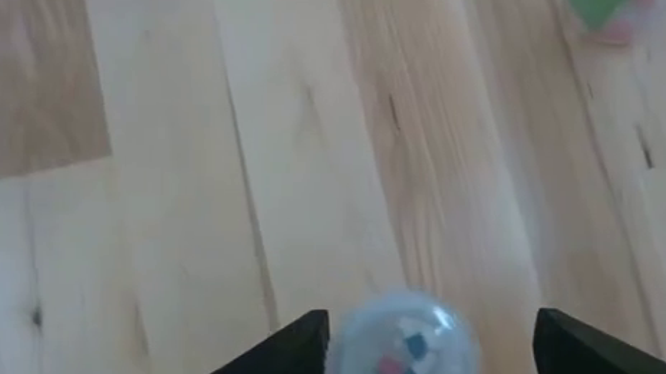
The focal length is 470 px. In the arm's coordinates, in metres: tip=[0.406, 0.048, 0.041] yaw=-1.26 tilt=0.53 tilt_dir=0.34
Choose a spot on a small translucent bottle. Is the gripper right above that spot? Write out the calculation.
Small translucent bottle: at (402, 354)
Where the gripper would land: (426, 330)
Gap right in the image ≈ -0.008 m
Gap up in the image ≈ -0.008 m
Image right, in the arm's axes = (cos(yaw), sin(yaw)) = (cos(-1.26), sin(-1.26)) = (0.306, -0.952)
Image up, in the arm's axes = (-sin(yaw), cos(yaw)) = (0.952, 0.306)
Move = gap right · image right + gap up · image up = -0.008 · (0.306, -0.952) + (-0.008) · (0.952, 0.306) = (-0.010, 0.005) m
Goal = tip + move = (0.406, 0.048) + (-0.010, 0.005) = (0.396, 0.053) m
Length of the move = √((-0.010)² + 0.005²) = 0.011 m
Lined up (within 0.02 m)? 0.011 < 0.02, so yes
